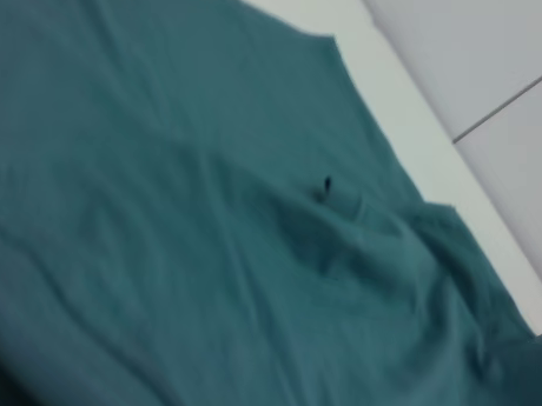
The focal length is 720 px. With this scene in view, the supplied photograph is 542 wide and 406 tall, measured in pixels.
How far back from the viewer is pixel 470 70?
92.5cm

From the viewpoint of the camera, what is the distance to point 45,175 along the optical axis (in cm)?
29.3

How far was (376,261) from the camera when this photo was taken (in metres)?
0.458

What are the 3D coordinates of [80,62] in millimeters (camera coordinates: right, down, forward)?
(-94, -70, 360)

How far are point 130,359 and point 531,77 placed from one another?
29.66 inches

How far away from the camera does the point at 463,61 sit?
0.930 metres

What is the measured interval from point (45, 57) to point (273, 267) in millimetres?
158

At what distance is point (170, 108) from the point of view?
40.3 centimetres

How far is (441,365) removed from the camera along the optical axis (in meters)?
0.467

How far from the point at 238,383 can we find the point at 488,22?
0.737m

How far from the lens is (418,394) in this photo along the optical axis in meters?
0.430

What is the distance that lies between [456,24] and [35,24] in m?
0.702

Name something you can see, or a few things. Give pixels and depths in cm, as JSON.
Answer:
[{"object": "small dark label", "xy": [325, 186], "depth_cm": 50.2}, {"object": "shirt", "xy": [160, 206], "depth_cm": 34.5}]

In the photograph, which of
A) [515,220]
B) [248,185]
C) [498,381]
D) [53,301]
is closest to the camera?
[53,301]

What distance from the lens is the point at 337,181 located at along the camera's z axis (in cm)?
51.3

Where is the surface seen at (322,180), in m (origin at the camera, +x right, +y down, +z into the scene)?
(0.036, -0.016, 0.506)

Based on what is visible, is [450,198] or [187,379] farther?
[450,198]

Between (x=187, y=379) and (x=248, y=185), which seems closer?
(x=187, y=379)
